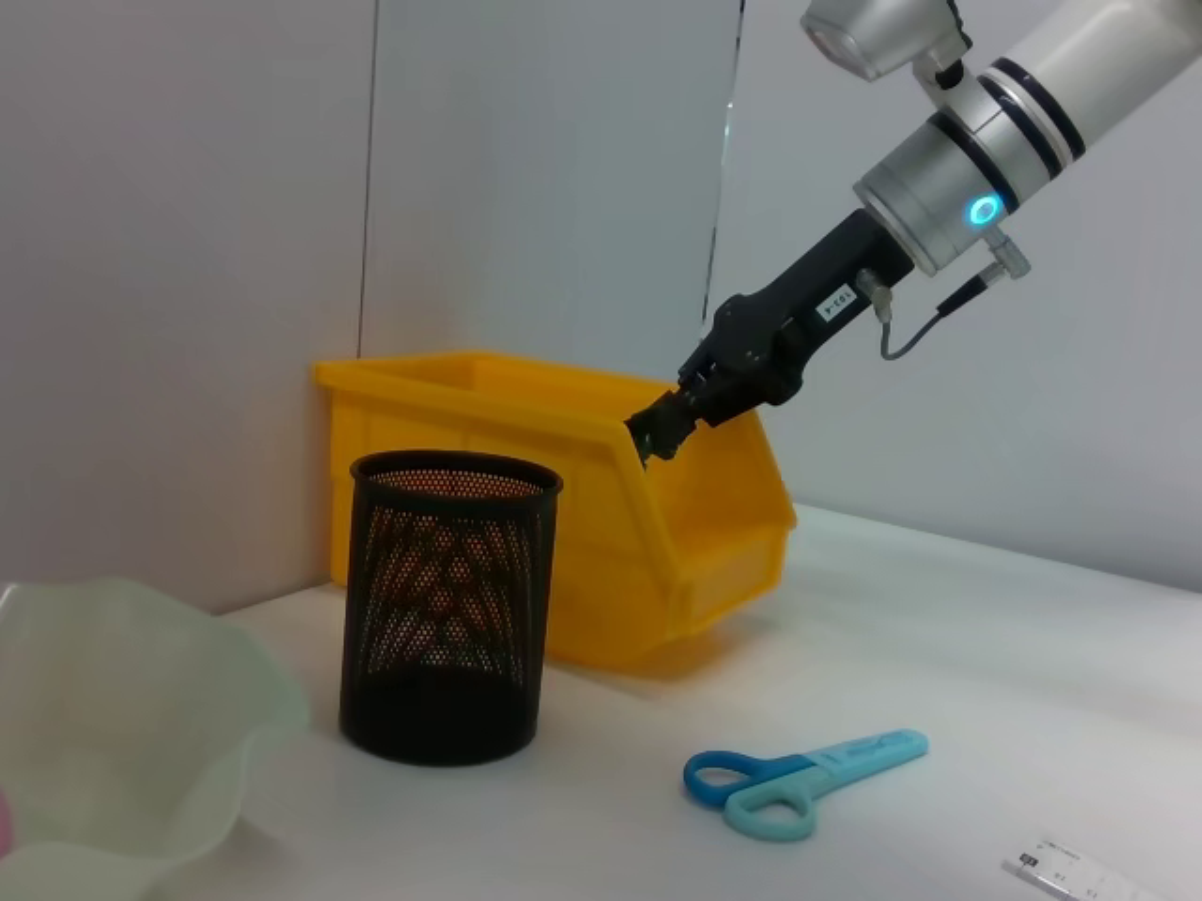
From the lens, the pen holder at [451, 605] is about 16.6 inches away.
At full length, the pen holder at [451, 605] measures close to 5.1 inches.
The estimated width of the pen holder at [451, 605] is 3.0 inches.
